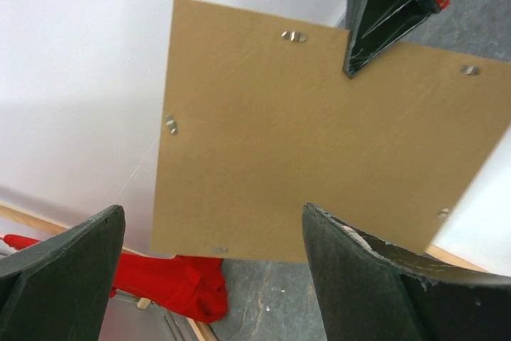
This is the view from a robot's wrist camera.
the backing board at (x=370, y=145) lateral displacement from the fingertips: 18 centimeters right
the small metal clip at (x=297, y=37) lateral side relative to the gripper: right
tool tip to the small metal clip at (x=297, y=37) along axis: 20 centimeters
